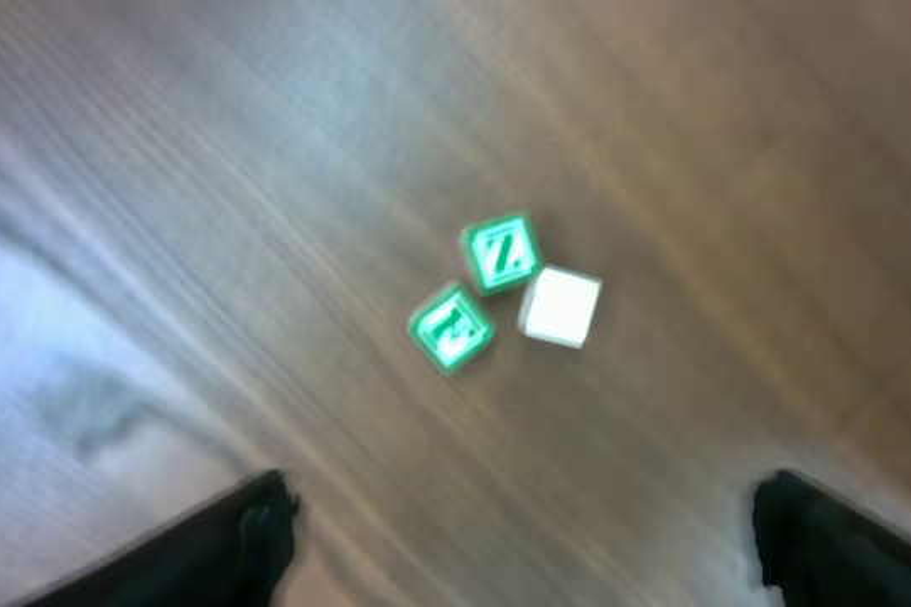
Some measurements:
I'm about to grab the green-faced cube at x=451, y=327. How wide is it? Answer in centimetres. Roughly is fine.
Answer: 3 cm
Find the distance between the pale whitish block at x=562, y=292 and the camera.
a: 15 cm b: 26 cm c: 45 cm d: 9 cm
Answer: b
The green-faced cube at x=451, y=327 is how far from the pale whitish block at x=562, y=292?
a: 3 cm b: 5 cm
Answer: b
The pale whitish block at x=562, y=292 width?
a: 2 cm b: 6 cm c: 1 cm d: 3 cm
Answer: d
